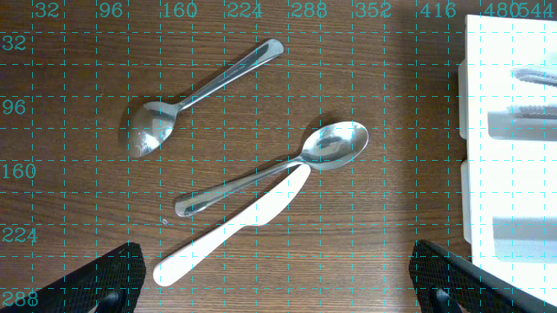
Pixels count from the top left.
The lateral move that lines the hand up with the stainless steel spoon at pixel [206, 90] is 0.073 m left.
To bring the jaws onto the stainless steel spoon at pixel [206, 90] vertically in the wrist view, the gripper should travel 0.009 m up.
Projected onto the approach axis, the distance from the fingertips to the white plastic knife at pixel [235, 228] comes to 0.140 m.
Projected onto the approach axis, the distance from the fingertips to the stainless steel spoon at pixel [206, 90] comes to 0.210 m.
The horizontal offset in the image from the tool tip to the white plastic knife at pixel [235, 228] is 0.041 m left.
